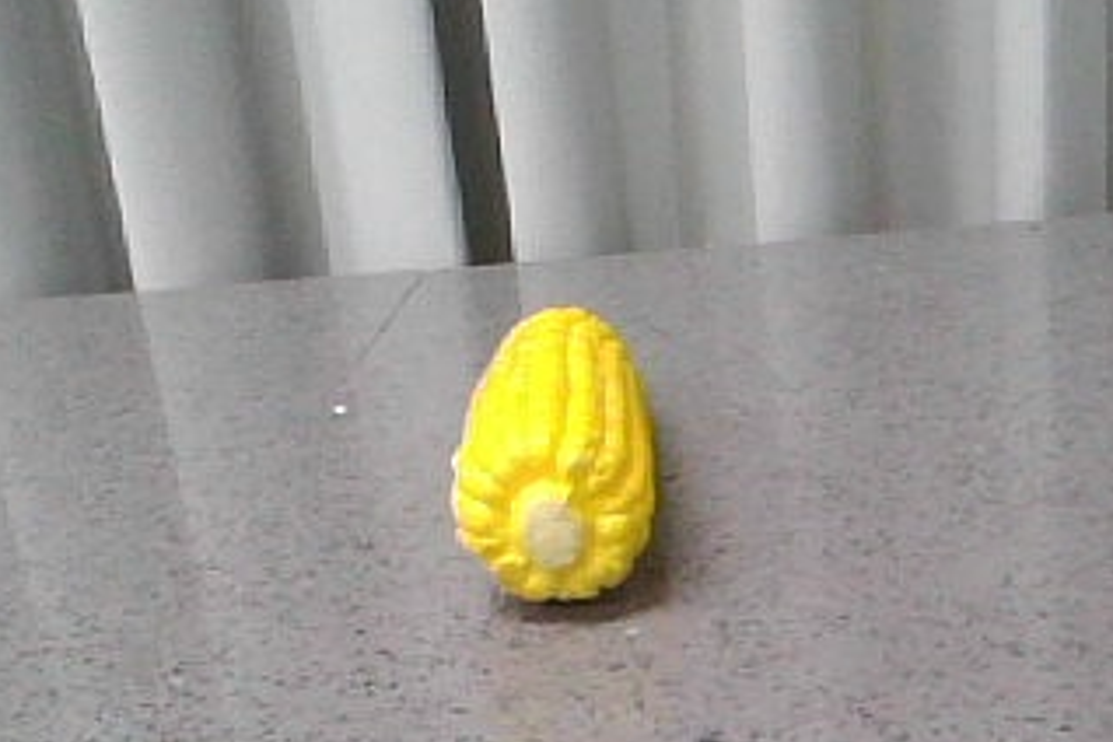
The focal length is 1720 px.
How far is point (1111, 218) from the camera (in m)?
0.764
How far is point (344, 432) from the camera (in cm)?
56.9
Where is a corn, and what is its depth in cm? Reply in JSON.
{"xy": [561, 453], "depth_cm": 40.6}
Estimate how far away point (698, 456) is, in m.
0.516
